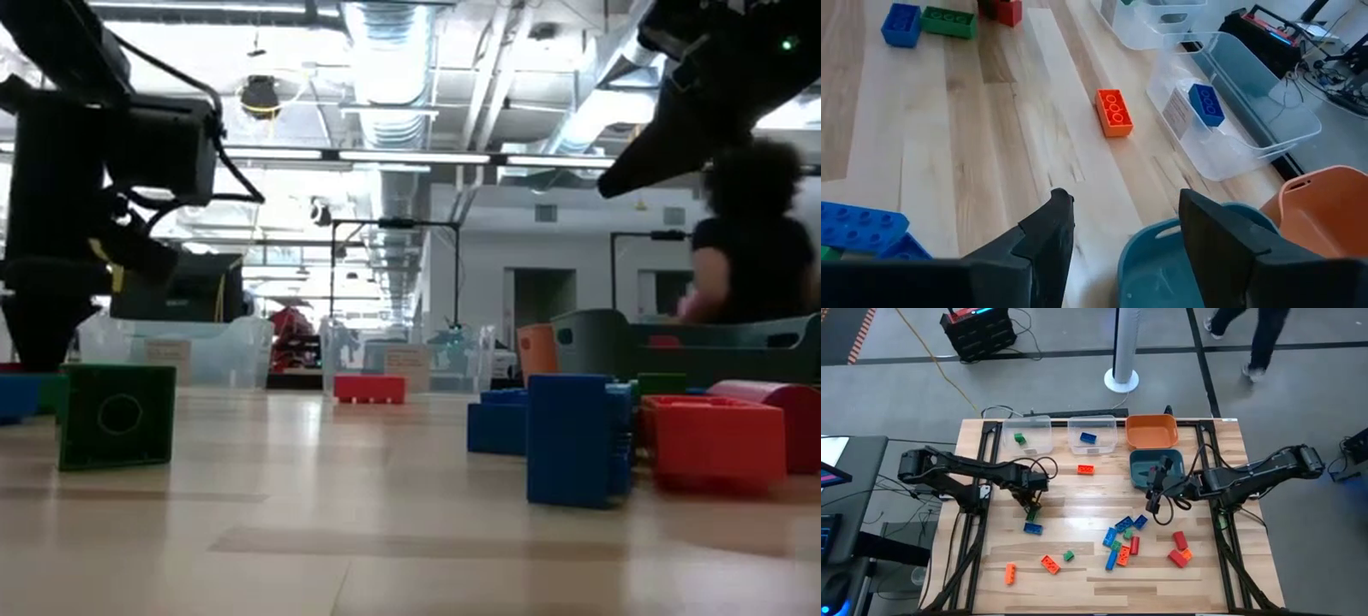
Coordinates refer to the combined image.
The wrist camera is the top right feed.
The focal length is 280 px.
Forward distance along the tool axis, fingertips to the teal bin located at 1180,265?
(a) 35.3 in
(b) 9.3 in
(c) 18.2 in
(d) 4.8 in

(d) 4.8 in

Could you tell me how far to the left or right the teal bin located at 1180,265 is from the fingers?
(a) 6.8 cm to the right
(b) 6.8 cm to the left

(a) 6.8 cm to the right

